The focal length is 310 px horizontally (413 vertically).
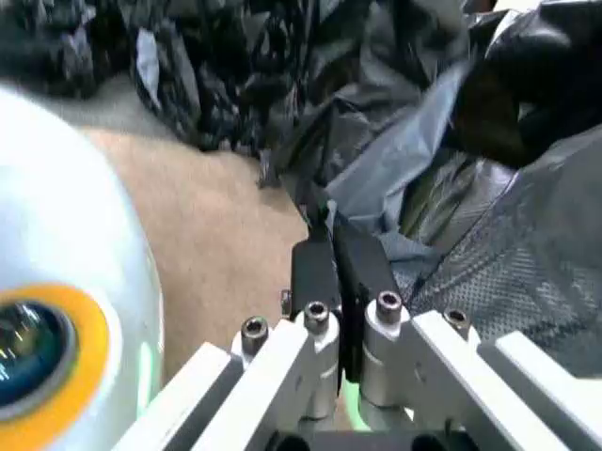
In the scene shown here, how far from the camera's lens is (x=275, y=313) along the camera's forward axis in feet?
1.727

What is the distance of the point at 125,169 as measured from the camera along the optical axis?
2.117 feet

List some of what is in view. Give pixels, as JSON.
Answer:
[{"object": "garbage bag", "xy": [488, 235]}]

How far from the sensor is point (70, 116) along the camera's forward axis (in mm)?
719
